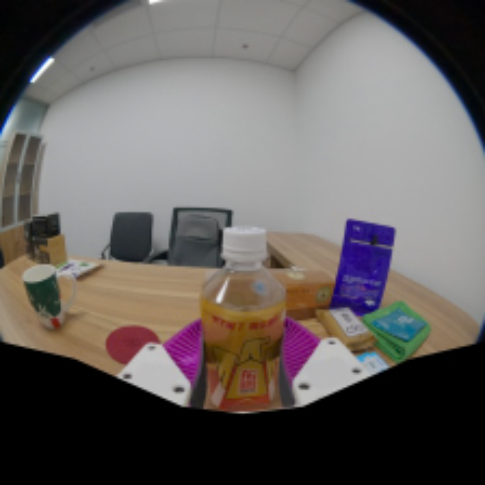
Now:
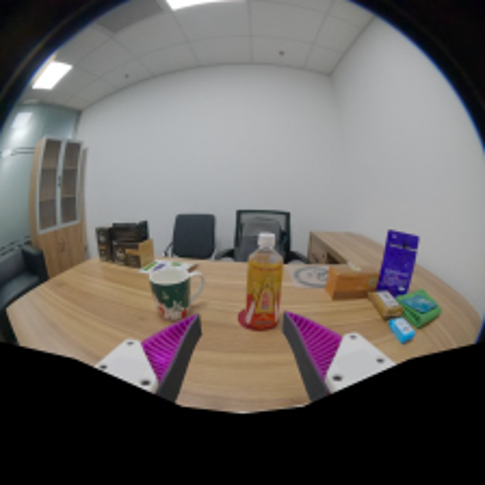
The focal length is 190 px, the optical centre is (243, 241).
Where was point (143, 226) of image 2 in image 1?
[54, 219]
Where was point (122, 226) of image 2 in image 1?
[38, 219]
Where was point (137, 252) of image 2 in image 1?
[46, 248]
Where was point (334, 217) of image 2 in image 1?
[285, 218]
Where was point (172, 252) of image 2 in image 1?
[109, 254]
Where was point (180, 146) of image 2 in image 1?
[127, 139]
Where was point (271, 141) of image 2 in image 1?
[220, 135]
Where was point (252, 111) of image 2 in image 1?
[204, 104]
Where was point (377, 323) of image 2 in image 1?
hidden
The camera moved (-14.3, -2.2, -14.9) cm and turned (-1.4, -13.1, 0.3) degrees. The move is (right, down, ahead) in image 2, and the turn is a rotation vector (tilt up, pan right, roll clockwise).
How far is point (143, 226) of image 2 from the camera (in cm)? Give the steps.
In image 1: (54, 219)
Lens distortion: too large to triangulate
Depth by eye ≈ 62.5 cm
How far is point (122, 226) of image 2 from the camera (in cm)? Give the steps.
In image 1: (38, 219)
Lens distortion: too large to triangulate
Depth by eye ≈ 59.3 cm
